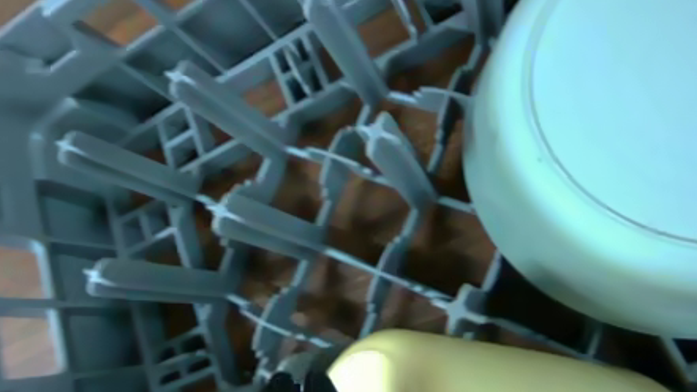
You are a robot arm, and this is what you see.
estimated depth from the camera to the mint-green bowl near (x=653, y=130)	122 millimetres
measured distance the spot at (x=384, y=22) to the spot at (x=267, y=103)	70 millimetres
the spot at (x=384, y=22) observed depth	252 millimetres
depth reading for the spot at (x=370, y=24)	255 millimetres
